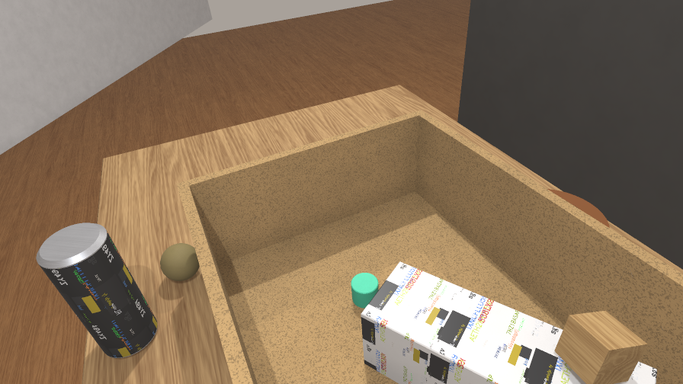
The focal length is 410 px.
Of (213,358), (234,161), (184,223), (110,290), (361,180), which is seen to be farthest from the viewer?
(234,161)

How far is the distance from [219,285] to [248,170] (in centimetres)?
16.0

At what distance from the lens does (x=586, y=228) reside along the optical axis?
33.0cm

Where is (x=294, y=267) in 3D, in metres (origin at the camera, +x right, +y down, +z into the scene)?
(-0.054, 0.087, 0.472)

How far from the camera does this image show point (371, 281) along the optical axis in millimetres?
416

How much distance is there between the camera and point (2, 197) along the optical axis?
80.26 inches

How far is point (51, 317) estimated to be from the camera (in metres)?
1.414

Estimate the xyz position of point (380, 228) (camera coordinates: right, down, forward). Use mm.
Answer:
(50, 46, 515)

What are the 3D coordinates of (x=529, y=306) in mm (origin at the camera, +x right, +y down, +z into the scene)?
(187, 114, 407)

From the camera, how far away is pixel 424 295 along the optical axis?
0.336 meters

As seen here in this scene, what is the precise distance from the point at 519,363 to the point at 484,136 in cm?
73.5

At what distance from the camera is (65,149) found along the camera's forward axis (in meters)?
2.402

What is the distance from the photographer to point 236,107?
2.713 metres

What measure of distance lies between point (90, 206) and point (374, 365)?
78.15 inches

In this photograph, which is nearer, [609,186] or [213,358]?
[213,358]

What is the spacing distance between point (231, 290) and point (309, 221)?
12.5 centimetres

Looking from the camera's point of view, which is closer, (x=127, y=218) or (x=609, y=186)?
(x=127, y=218)

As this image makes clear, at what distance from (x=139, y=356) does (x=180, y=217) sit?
0.696 ft

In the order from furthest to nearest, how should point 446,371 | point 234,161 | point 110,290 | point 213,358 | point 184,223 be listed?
point 234,161
point 184,223
point 213,358
point 110,290
point 446,371

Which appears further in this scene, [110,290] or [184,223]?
[184,223]

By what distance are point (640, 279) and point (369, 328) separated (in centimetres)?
20.6

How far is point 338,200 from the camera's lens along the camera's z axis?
0.514m

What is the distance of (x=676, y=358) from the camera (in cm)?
29.5
